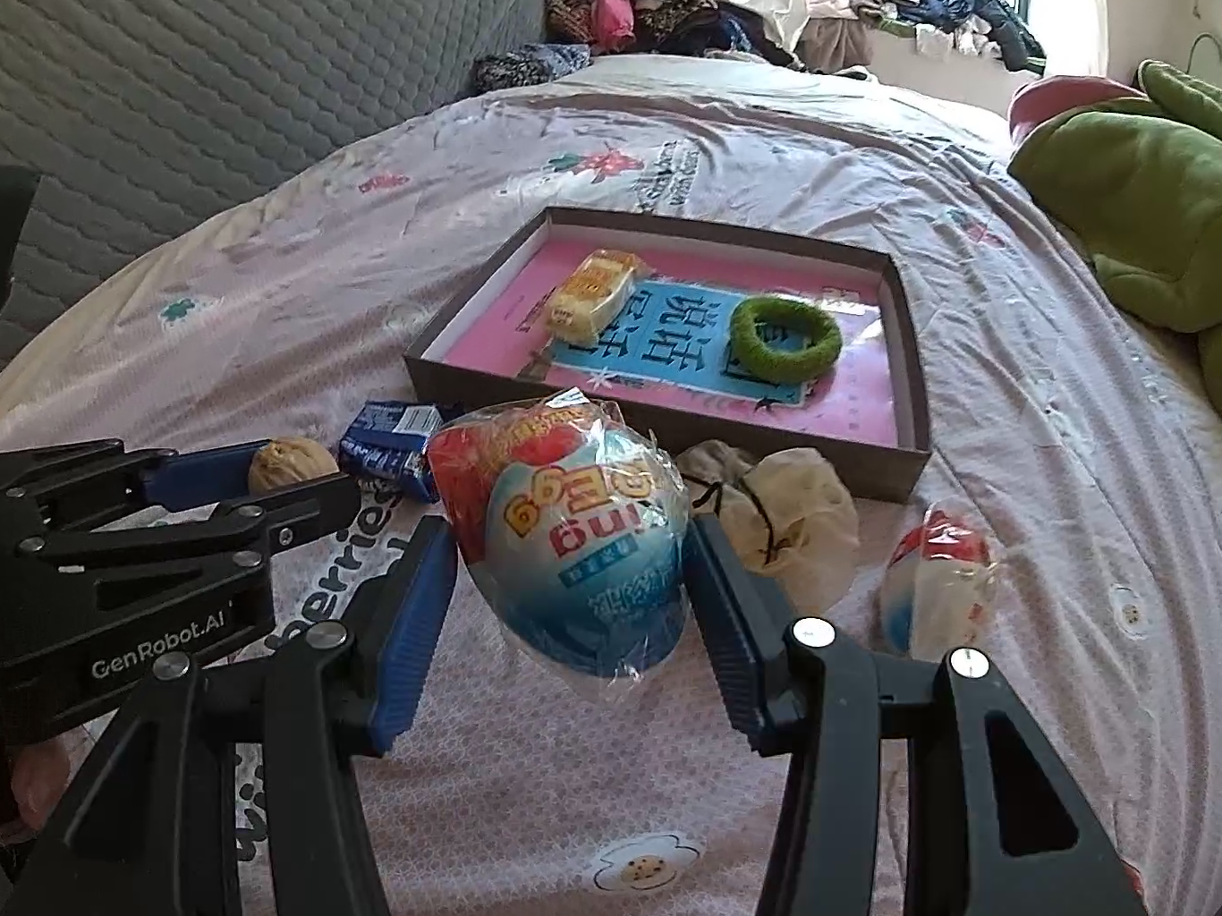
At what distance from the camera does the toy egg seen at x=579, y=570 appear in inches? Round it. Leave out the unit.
4
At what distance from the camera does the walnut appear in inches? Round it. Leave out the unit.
6
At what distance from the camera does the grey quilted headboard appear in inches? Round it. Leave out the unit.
21
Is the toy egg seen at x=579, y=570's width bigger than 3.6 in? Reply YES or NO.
NO.
